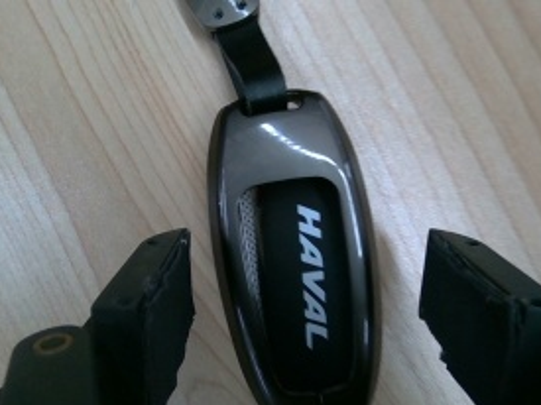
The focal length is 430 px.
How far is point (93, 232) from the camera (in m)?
0.12
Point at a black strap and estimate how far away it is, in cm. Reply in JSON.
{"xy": [258, 79], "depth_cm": 10.7}
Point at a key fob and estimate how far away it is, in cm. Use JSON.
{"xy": [288, 201], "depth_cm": 10.6}
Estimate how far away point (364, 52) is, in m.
0.12
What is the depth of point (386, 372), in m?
0.12
